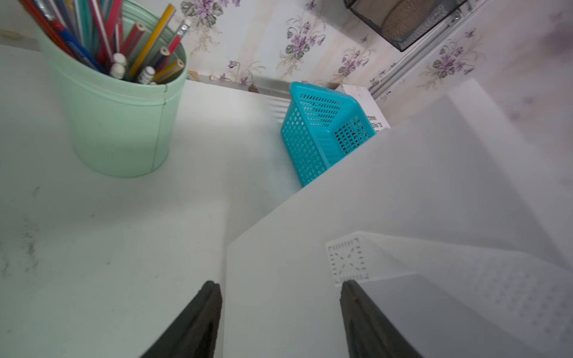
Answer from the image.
<question>how far left or right do the fingers have to go to be in line with the pale green cup
Use a full sentence.</question>
<answer>The arm's lateral step to align the jaws with the pale green cup is 14.6 centimeters to the left.</answer>
<question>How far must I push the gripper forward so the fingertips line up with the pale green cup? Use a full sentence.</question>
<answer>Projected onto the approach axis, the distance from the fingertips to the pale green cup comes to 12.2 centimeters.</answer>
<question>Find the gripper-frame vertical offset from the pointing axis to the pale green cup. Use a full sentence.</question>
<answer>Relative to where the jaws point in the wrist view, the pale green cup is 5.3 centimeters up.</answer>
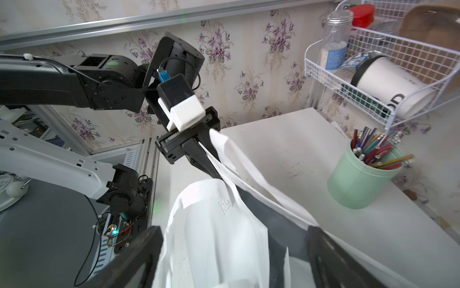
<question>how far left or right do the fingers have to go to be in line with the green pencil cup
Use a full sentence.</question>
<answer>The arm's lateral step to align the jaws with the green pencil cup is 28.6 centimeters to the right.</answer>
<question>How far must I push the gripper forward so the fingertips line up with the green pencil cup? Use a full sentence.</question>
<answer>Projected onto the approach axis, the distance from the fingertips to the green pencil cup comes to 23.5 centimeters.</answer>
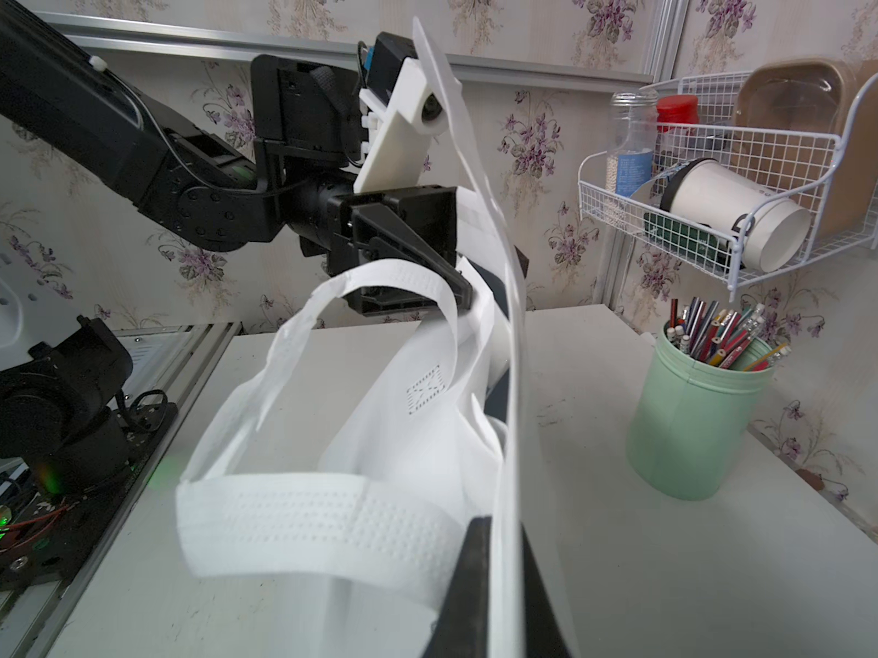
<question>how far left or right do the fingers have to go to be in line with the green pencil cup @ <691, 419>
Use a full sentence.</question>
<answer>The arm's lateral step to align the jaws with the green pencil cup @ <691, 419> is 19.4 centimeters to the right.</answer>
<question>How far must I push the gripper forward so the fingertips line up with the green pencil cup @ <691, 419>? Use a full sentence.</question>
<answer>Projected onto the approach axis, the distance from the fingertips to the green pencil cup @ <691, 419> comes to 22.2 centimeters.</answer>
